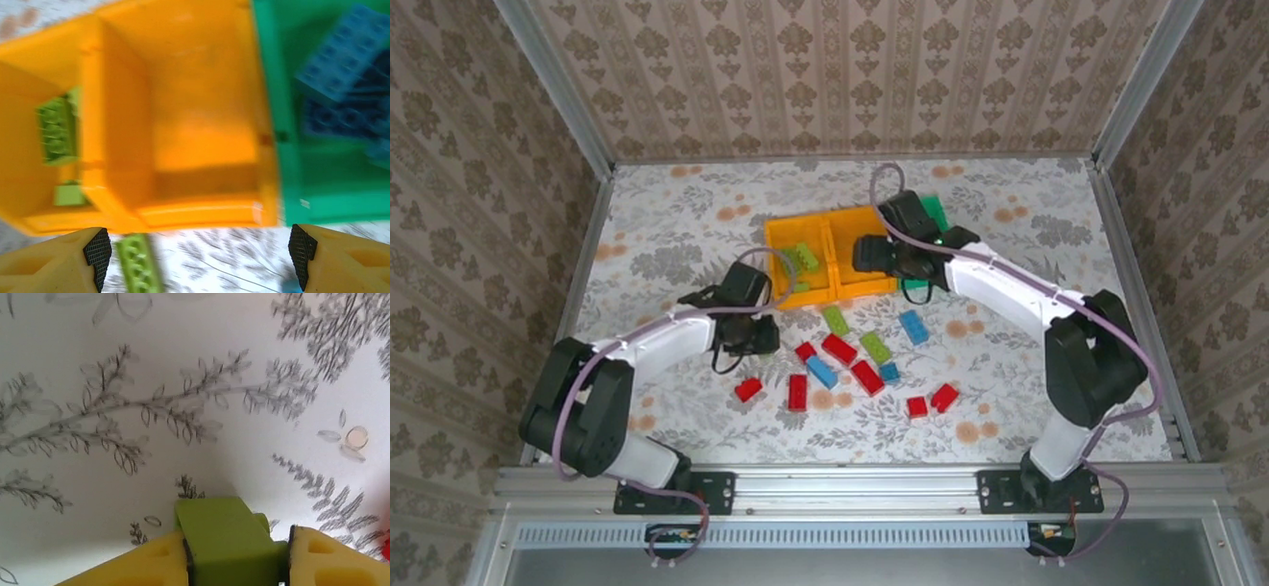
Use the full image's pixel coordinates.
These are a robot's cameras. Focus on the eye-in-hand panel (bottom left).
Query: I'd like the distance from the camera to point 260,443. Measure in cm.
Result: 11 centimeters.
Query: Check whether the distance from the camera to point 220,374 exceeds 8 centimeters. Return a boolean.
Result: True
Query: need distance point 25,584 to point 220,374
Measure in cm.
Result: 8 centimeters.
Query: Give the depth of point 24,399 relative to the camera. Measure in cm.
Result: 10 centimeters.
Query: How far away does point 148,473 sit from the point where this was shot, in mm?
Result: 111 millimeters.
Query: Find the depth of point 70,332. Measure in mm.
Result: 100 millimeters.
